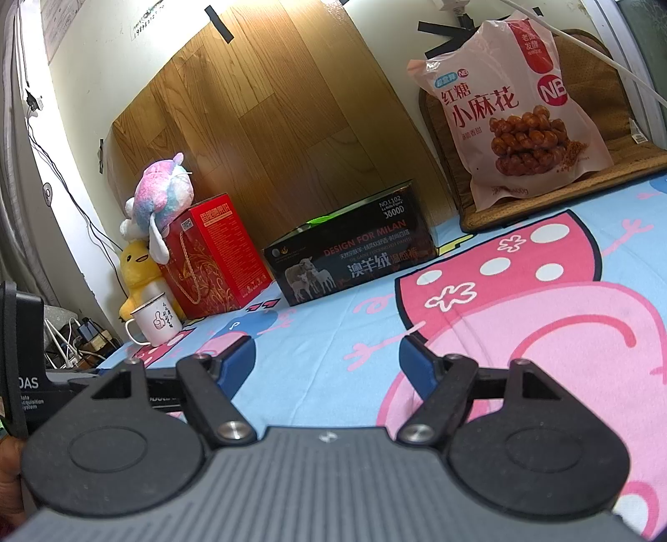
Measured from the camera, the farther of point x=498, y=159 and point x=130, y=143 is point x=130, y=143.
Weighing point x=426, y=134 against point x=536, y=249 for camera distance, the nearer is point x=536, y=249.
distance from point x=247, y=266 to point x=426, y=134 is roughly thirty-eight centimetres
